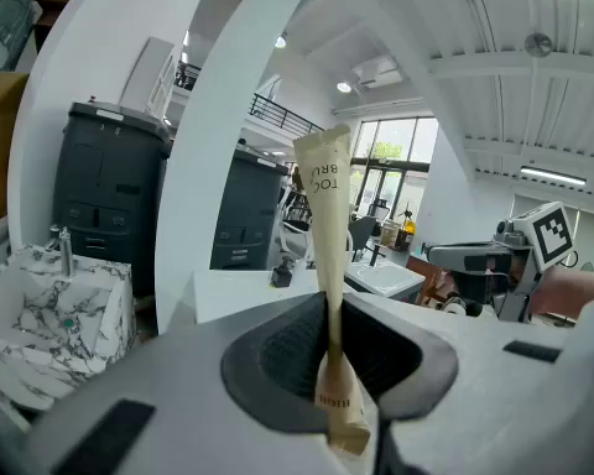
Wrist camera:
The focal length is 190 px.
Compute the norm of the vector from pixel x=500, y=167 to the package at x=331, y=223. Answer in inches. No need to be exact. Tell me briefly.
~208 in
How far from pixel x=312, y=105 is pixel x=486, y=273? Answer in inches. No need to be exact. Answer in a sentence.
The distance is about 297 in.
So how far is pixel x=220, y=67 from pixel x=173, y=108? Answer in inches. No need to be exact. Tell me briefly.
Somewhere around 217 in.
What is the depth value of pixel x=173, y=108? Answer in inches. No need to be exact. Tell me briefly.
157 in, roughly.
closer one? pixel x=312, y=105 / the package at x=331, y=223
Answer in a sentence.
The package at x=331, y=223 is closer.
